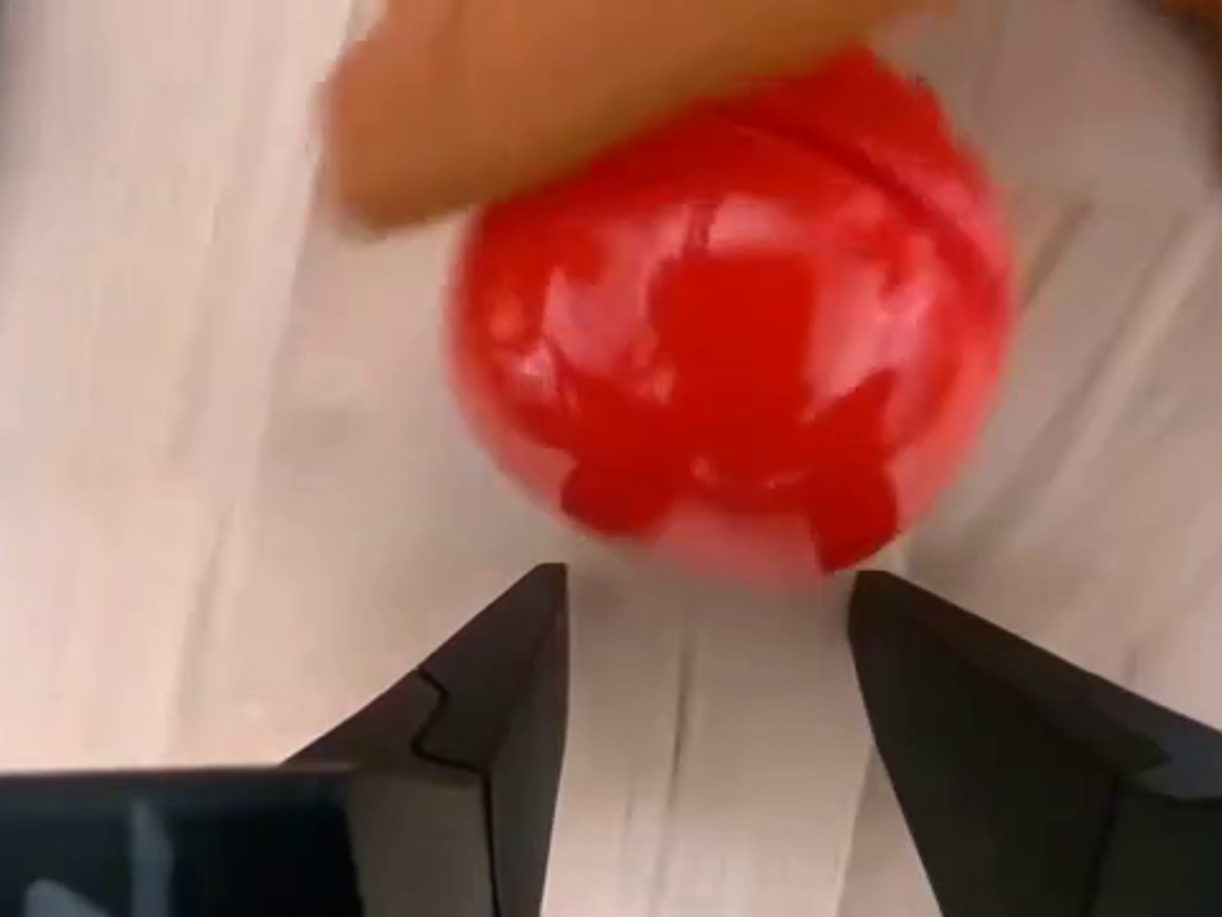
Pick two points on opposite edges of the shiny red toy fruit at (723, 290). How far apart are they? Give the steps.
Actual size: about 4.6 cm
Endpoints: (645, 131), (858, 562)
Size in pixels = sqrt((858 - 645)^2 + (562 - 131)^2) = 481 px
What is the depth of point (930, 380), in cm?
7.5
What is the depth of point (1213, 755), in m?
0.062
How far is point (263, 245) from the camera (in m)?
0.118
